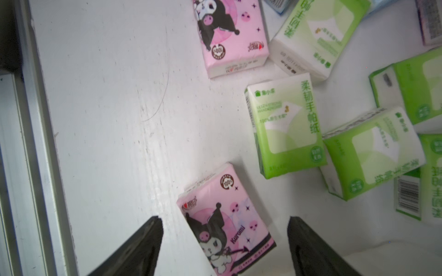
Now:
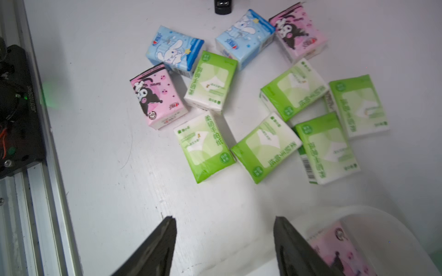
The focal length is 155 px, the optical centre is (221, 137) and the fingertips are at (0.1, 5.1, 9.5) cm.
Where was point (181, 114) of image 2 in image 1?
[254, 65]
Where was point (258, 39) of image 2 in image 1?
out of view
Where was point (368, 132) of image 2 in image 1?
out of view
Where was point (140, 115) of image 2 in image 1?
[188, 46]
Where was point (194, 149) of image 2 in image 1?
[275, 128]
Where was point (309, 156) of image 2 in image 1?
[425, 183]
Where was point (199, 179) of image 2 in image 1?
[271, 174]
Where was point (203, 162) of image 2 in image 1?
[284, 152]
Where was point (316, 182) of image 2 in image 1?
[419, 218]
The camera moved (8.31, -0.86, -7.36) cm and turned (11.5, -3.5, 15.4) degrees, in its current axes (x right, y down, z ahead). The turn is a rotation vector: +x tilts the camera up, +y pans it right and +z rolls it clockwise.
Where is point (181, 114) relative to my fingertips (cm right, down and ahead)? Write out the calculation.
Same point in image 1: (254, 65)
Lens distortion: small
With the camera's turn undone = (254, 65) rotated by (-11.5, 3.5, -15.4) degrees = (246, 92)
Disparity in x = 246 − 181 = 65 px
Pixels from centre = 246 − 221 = 25 px
Depth = (focal length × move right − pixels from centre × move ahead) ÷ disparity = (155 × 8.31 − 25 × (-7.36)) ÷ 65 = (1288.05 − (-184)) ÷ 65 = 1472.05 ÷ 65 = 22.6 cm
Right of the camera ≈ -5.8 cm
Down from the camera ≈ -3.1 cm
From the fingertips = (right, down, depth) − fingertips = (-5.8, -3.1, 22.6) − (0.1, 5.1, 9.5) = (-5.9, -8.2, 13.1) cm
If I closed now, would that point be between the fingertips? no
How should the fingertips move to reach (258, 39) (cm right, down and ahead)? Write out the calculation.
Same point in image 1: out of view, so can't triangulate
Estimated depth ≈ 22.2 cm
Right of the camera ≈ 5.3 cm
Down from the camera ≈ -13.1 cm
From the fingertips = (right, down, depth) − fingertips = (5.3, -13.1, 22.2) − (0.1, 5.1, 9.5) = (5.2, -18.2, 12.7) cm
If I closed now, would that point be between the fingertips? no
